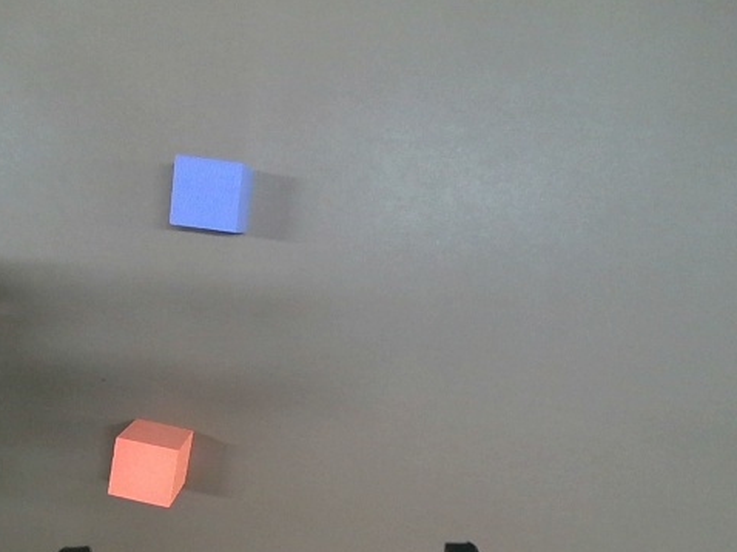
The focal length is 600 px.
Query: To get to the blue block at (210, 188), what vertical direction in the photo does the orange block at (153, 451) need to move in?
Result: up
Query: Is the blue block at (210, 188) less than 50 mm wide from edge to edge?
Result: Nope.
Query: Should the orange block at (153, 451) go left or right if it is to be horizontally centred in this photo?
Result: right
